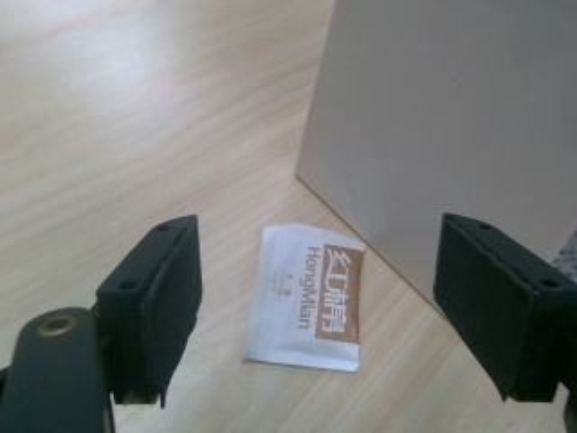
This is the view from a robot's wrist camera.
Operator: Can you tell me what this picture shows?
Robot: A small white and brown packet labelled HongMian lies between two black gripper fingers, next to a large plain greyish-white object on a light wood-grain surface.
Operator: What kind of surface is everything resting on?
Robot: It's a pale surface with a light wood grain, like a table or desk top.
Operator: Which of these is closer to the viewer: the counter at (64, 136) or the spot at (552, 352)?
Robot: The spot at (552, 352)
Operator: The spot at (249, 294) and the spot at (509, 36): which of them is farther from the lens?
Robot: The spot at (249, 294)
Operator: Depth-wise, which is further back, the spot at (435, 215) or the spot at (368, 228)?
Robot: The spot at (368, 228)
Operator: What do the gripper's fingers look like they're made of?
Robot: They look like black plastic or a similar hard, dark material.
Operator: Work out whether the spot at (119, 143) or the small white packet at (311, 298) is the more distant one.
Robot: The spot at (119, 143)
